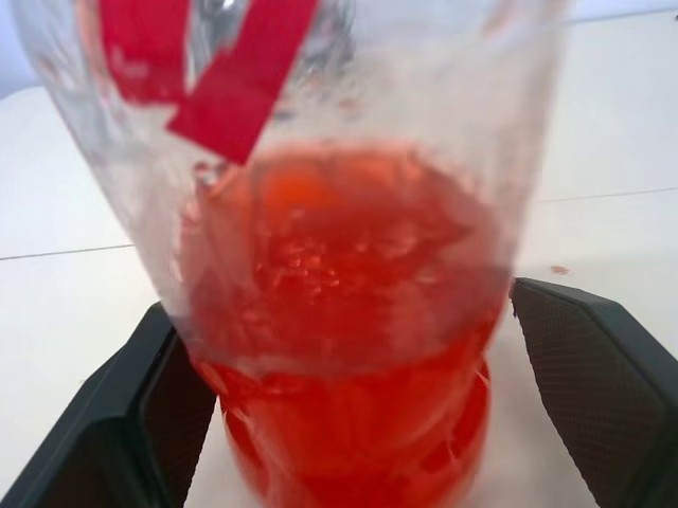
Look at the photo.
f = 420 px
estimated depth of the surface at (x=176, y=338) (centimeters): 7
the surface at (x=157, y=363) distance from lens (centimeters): 6
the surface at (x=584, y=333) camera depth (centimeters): 7
